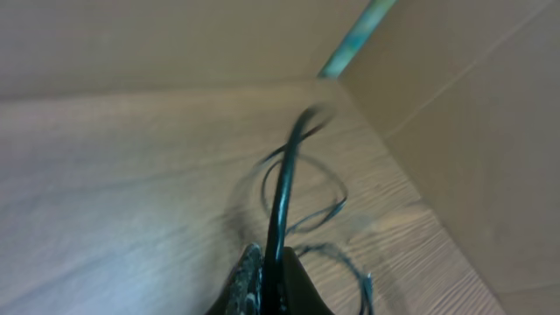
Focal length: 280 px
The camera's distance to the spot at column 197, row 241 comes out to 387 millimetres.
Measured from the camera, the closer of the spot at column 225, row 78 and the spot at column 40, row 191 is the spot at column 40, row 191.
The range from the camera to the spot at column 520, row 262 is 529 millimetres.
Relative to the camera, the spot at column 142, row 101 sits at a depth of 474 millimetres.
